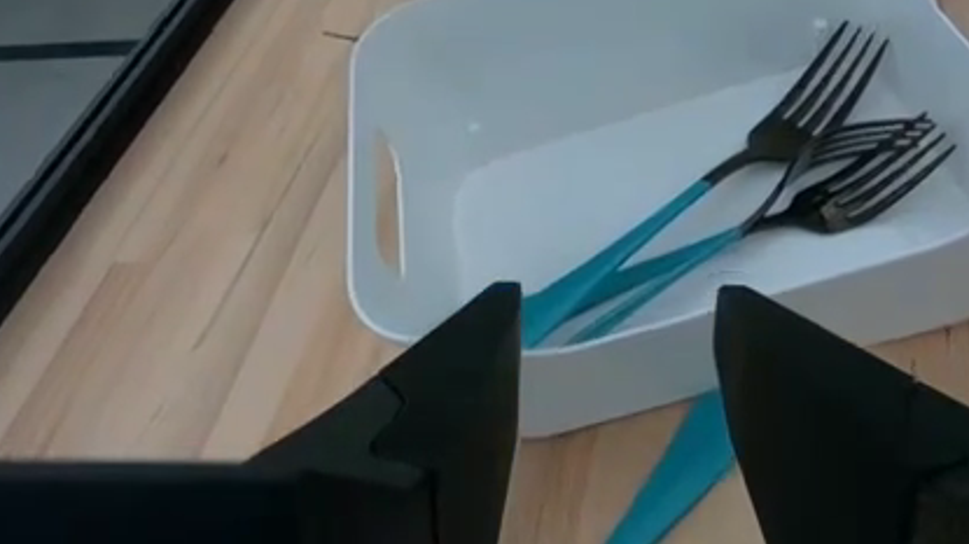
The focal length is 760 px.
Operator: How far apart are the fingertips and the blue handle at (x=694, y=465)? Reply in plain English.
Robot: About 5.1 inches straight-line.
Operator: would 20 inches of forward travel leave the gripper short of the white tray at (x=561, y=85)
Write 1 for yes and 0 for no.
Robot: 0
Operator: Do we move right or left to line up with the blue-handled utensil at (x=809, y=115)? Reply in plain English.
Robot: Right, that's it.
Operator: Find the left/right offset of the white tray at (x=561, y=85) relative to the tips of the gripper. Reply in plain English.
Robot: 0.4 inches left.
